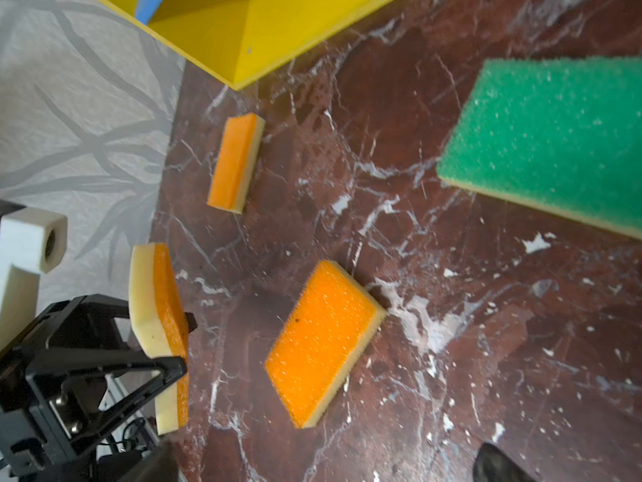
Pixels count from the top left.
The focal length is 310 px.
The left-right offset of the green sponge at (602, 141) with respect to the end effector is 12.9cm to the right.
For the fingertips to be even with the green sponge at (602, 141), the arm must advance 9.6cm.
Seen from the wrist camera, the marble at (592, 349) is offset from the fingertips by 13.1cm to the right.
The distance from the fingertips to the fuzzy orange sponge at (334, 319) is 15.3cm.
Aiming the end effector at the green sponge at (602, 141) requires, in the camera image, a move up.
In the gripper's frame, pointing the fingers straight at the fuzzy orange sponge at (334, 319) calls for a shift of 0.8cm to the right and 5.1cm down.
